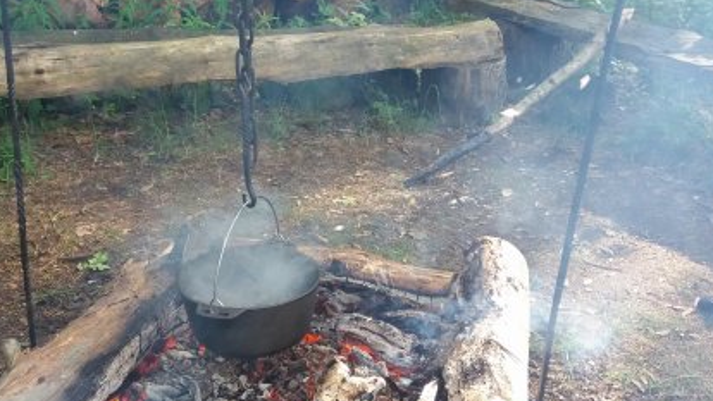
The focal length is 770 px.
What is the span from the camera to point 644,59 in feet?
21.8

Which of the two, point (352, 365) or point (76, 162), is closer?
point (352, 365)

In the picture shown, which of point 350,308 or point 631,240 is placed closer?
point 350,308

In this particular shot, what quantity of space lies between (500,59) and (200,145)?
2833 millimetres

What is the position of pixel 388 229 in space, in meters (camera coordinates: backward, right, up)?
(-5.16, 0.21, -0.20)

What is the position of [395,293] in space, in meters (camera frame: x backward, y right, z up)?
(-3.55, 0.18, -0.43)

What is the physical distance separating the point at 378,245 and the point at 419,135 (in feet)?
6.88

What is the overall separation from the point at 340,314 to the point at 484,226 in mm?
2240

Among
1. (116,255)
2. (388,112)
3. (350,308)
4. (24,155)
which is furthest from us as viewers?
(388,112)

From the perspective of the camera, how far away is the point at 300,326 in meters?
2.79

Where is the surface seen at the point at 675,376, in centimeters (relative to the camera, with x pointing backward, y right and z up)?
(-393, 159, -88)

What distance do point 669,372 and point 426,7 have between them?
4.92 m

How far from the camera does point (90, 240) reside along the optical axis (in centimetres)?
474

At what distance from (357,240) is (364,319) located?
1587mm

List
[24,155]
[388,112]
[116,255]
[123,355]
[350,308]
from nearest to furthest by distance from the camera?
[123,355]
[350,308]
[116,255]
[24,155]
[388,112]

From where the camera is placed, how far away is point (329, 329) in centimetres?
330

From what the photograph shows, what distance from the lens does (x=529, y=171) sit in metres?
6.40

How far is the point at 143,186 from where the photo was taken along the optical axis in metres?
5.46

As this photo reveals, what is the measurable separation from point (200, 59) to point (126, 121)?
0.99 m

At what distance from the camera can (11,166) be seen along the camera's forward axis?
5.32 meters

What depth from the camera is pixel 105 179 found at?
5481mm

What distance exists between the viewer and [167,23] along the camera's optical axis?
21.0 feet

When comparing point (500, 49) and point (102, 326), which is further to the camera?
point (500, 49)
